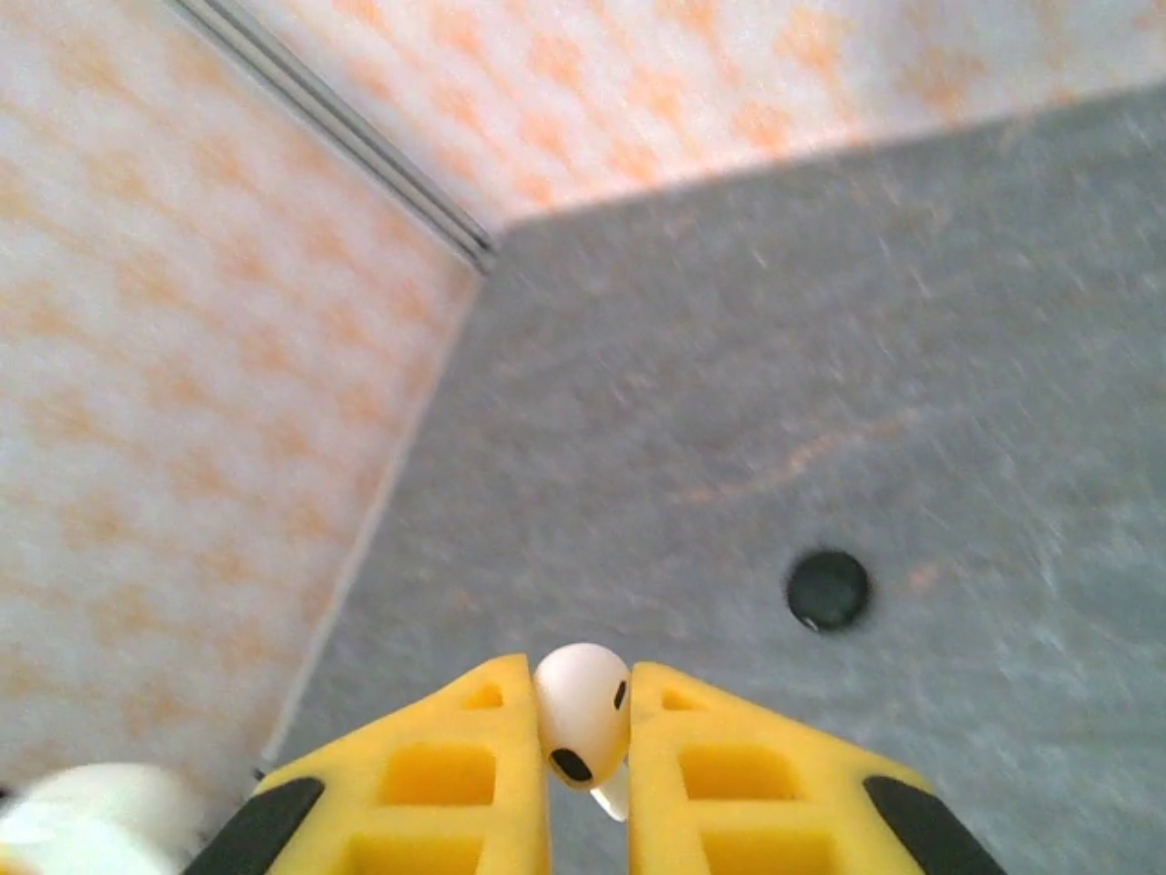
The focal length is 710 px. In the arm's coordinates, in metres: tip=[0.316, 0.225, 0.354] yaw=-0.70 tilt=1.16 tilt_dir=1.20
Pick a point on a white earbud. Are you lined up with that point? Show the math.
White earbud: at (580, 679)
Going straight down, the gripper lands at: (1040, 853)
Error right in the picture ≈ 0.004 m
Error up in the picture ≈ 0.000 m
Picture right, in the arm's axes = (cos(yaw), sin(yaw)) = (cos(-0.70), sin(-0.70)) = (0.765, -0.644)
Picture up, in the arm's axes = (-sin(yaw), cos(yaw)) = (0.644, 0.765)
Move = error right × picture right + error up × picture up = 0.004 × (0.765, -0.644) + 0.000 × (0.644, 0.765) = (0.003, -0.003) m
New position = tip + move = (0.316, 0.225) + (0.003, -0.003) = (0.319, 0.222) m
Distance to move = √(0.003² + (-0.003)²) = 0.004 m
Lined up (within 0.02 m)? 0.004 < 0.02, so yes
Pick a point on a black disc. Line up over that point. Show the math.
Black disc: at (828, 587)
Going straight down, the gripper lands at: (1040, 853)
Error right in the picture ≈ -0.065 m
Error up in the picture ≈ 0.135 m
Picture right, in the arm's axes = (cos(yaw), sin(yaw)) = (cos(-0.70), sin(-0.70)) = (0.765, -0.644)
Picture up, in the arm's axes = (-sin(yaw), cos(yaw)) = (0.644, 0.765)
Move = error right × picture right + error up × picture up = -0.065 × (0.765, -0.644) + 0.135 × (0.644, 0.765) = (0.037, 0.145) m
New position = tip + move = (0.316, 0.225) + (0.037, 0.145) = (0.353, 0.370) m
Distance to move = √(0.037² + 0.145²) = 0.150 m
Lined up already (within 0.02 m)? 0.150 ≥ 0.02, so no
